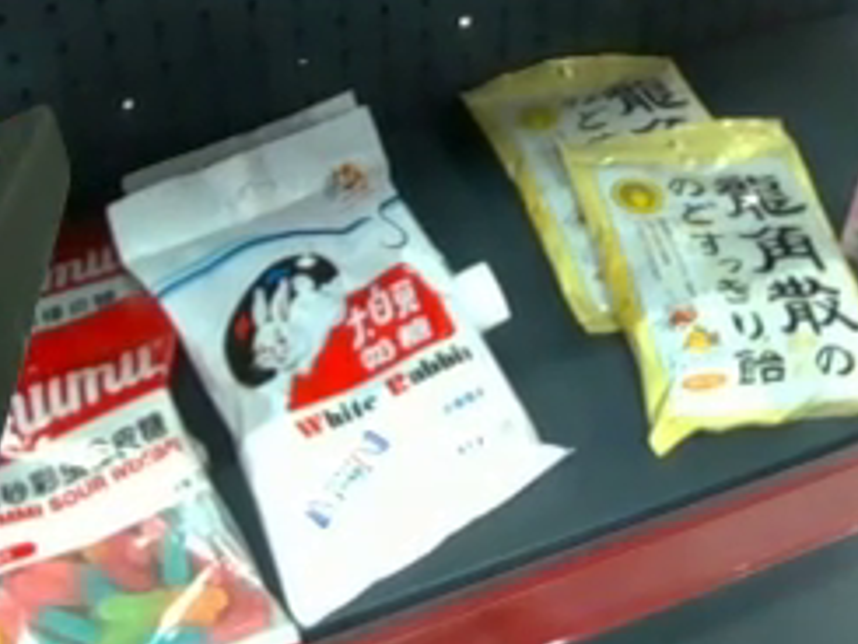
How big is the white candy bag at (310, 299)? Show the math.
Real size ≈ 21.2 cm
Edge pixels: (238, 154), (434, 545)
Apparent size = √((434 - 238)² + (545 - 154)²) = 437 px
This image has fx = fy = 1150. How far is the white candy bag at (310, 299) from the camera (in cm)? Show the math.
Distance = focal length × real size / apparent size = 1150 × 21.2 / 437 = 55.8 cm
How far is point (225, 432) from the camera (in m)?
0.520
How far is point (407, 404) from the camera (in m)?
0.513
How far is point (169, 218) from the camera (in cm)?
55.0
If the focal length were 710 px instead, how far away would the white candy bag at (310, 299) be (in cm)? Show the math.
Distance = focal length × real size / apparent size = 710 × 21.2 / 437 = 34.4 cm
